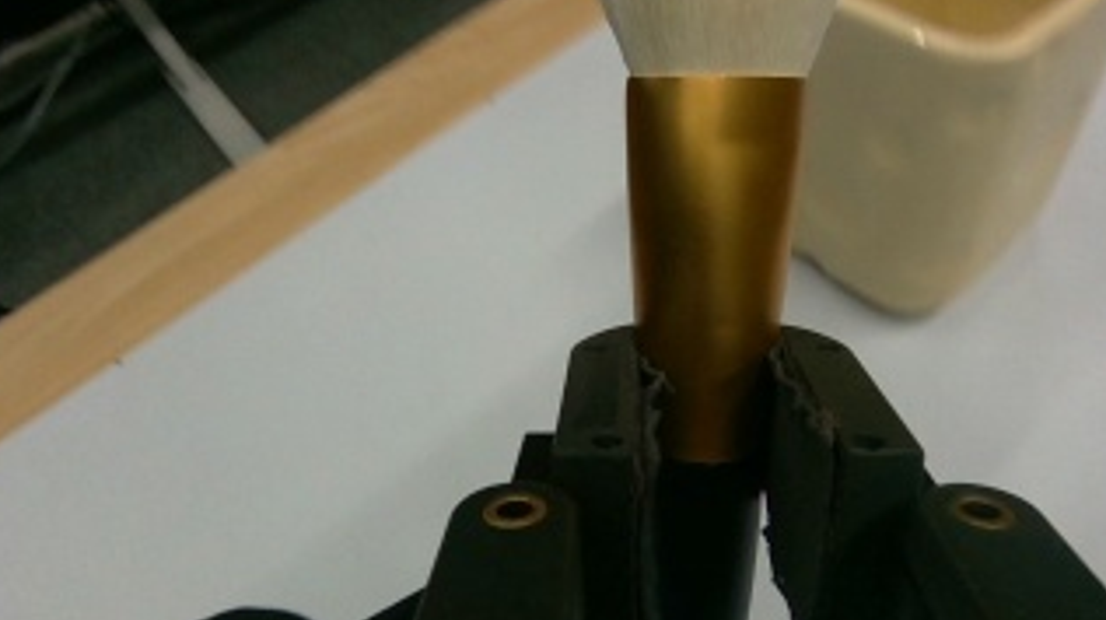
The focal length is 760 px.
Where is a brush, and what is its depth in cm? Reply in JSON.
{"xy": [719, 8], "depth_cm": 7.1}
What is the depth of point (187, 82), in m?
1.44
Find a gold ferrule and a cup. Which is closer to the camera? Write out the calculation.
Gold ferrule: at (712, 124), depth ≈ 7.4 cm
Cup: at (904, 103), depth ≈ 19.4 cm
Comparison: 7.4 < 19.4
Closer to the camera: gold ferrule
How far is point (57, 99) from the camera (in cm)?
160.4
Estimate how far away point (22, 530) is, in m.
0.27
